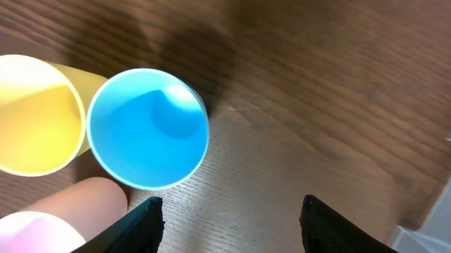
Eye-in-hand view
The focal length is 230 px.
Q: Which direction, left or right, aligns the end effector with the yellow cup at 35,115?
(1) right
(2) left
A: (2)
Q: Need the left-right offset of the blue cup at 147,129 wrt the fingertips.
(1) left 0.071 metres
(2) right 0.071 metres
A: (1)
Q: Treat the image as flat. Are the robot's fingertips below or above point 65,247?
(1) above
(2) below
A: (1)
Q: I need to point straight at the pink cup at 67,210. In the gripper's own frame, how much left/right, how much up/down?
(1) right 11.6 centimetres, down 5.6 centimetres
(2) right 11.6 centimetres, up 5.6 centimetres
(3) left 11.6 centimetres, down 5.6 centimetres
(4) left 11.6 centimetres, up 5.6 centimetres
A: (3)
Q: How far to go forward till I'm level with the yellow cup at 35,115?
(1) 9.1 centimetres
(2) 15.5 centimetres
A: (1)
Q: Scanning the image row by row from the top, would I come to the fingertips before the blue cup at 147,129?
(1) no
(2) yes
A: (1)
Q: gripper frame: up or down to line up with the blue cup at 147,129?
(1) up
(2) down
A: (2)
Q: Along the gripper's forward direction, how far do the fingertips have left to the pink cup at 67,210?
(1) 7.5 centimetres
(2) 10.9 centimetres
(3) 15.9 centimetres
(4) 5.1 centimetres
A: (4)
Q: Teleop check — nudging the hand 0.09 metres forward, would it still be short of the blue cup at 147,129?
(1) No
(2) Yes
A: (2)
